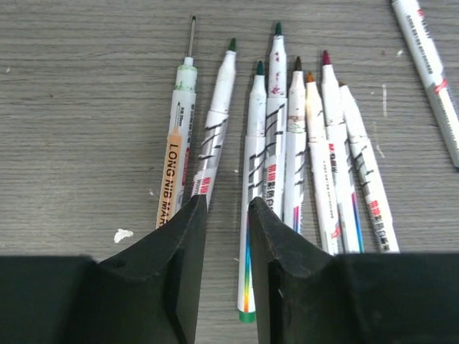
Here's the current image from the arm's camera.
the green cap @ (246, 316) offset left or right of the jaws (inches):
right 0.4
the white pen @ (218, 110) forward separation from the fingertips along the gripper's pointing direction (inches):
1.5
the green cap @ (246, 316) z distance from camera (inches):
7.0
